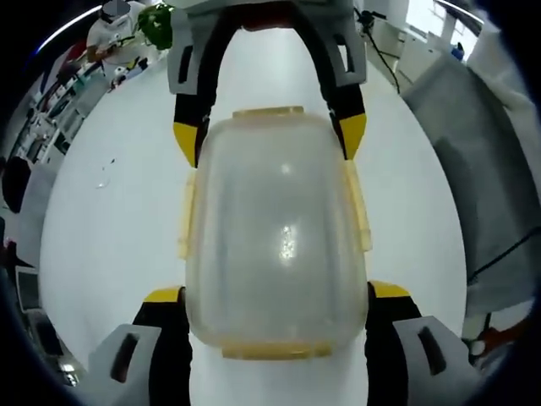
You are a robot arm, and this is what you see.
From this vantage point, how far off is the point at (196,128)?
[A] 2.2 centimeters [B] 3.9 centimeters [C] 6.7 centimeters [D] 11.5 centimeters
[D] 11.5 centimeters
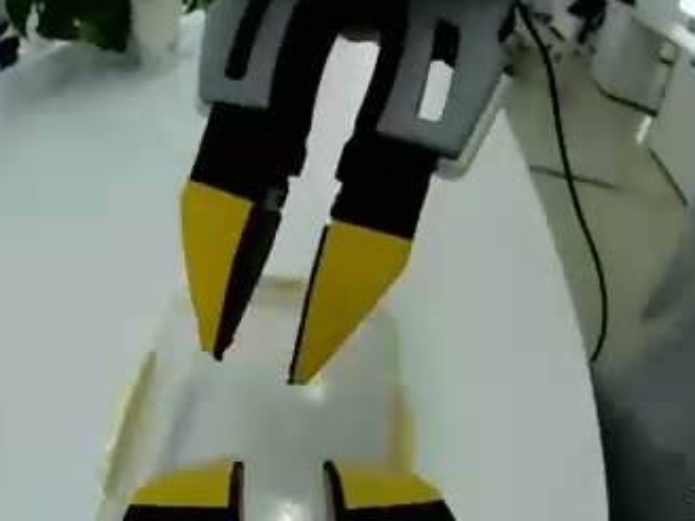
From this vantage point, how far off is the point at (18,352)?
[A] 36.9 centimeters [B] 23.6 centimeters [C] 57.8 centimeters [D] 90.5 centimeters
[B] 23.6 centimeters
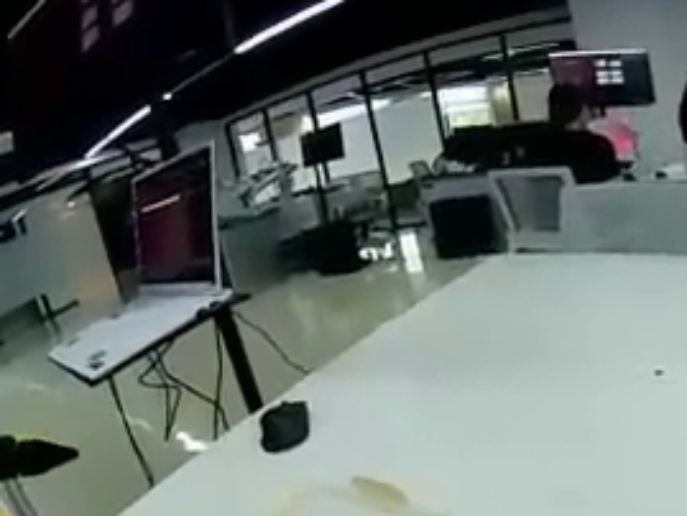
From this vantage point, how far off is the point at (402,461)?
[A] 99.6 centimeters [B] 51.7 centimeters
[B] 51.7 centimeters
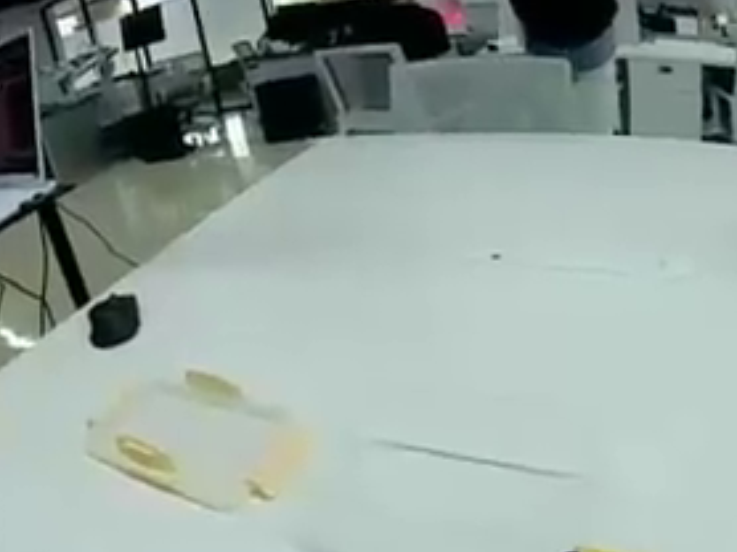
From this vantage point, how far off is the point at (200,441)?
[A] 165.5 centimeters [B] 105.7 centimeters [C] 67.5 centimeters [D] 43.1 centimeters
[D] 43.1 centimeters
